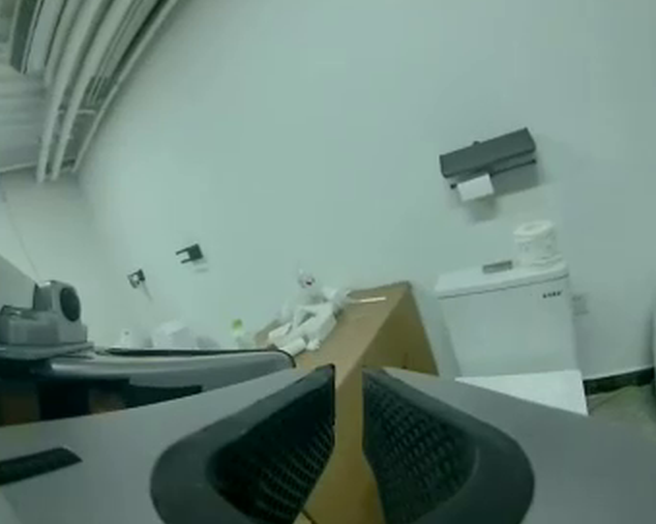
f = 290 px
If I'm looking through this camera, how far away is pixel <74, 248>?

Around 263.3 centimetres

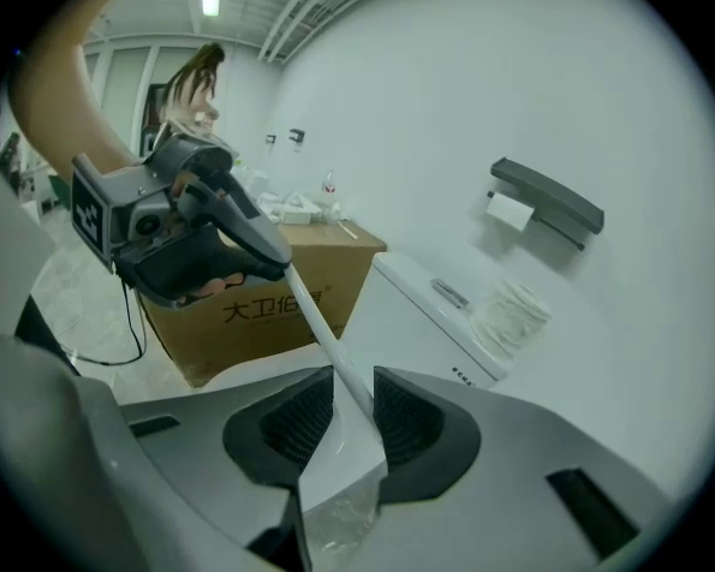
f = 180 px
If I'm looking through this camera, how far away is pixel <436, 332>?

Around 30.5 centimetres

